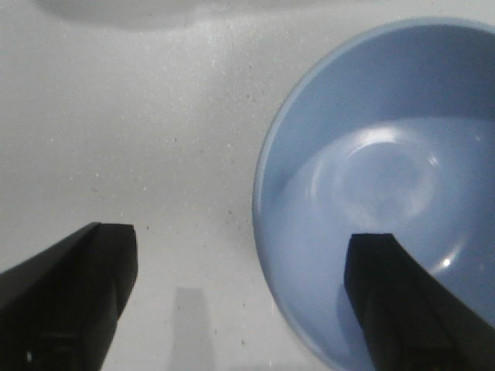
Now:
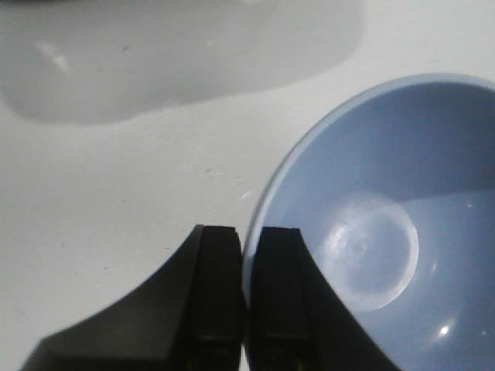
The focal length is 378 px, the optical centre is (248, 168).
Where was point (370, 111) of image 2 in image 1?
moved
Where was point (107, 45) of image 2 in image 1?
out of view
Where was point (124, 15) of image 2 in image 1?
out of view
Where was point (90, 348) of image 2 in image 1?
on the gripper
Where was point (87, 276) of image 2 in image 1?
hidden
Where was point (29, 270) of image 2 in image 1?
[57, 210]
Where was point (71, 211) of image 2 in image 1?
[114, 141]
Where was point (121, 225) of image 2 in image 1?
[176, 167]
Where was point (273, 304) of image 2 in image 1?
on the gripper
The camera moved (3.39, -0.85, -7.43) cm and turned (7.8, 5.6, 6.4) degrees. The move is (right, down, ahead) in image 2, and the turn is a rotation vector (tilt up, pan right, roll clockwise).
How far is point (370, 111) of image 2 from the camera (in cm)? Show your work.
Same point in image 1: it moved, so can't triangulate
Depth ≈ 13.2 cm
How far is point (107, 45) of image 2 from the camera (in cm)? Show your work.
Same point in image 1: out of view, so can't triangulate
Depth ≈ 28.3 cm
